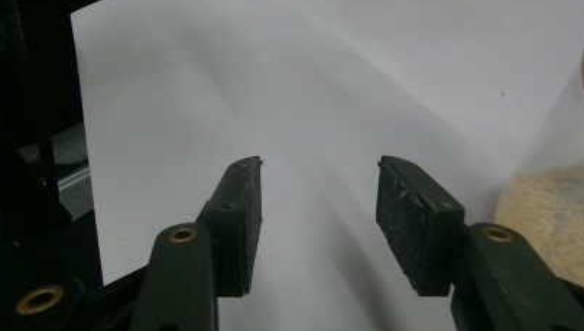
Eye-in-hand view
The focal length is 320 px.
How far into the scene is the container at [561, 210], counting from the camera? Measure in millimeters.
126 mm
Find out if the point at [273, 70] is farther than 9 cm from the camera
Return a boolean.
true
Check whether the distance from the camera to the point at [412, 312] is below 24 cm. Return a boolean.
true
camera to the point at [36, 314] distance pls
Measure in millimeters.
53 mm
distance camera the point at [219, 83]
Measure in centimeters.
23.5 cm
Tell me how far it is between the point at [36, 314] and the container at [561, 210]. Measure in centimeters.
16.9 cm
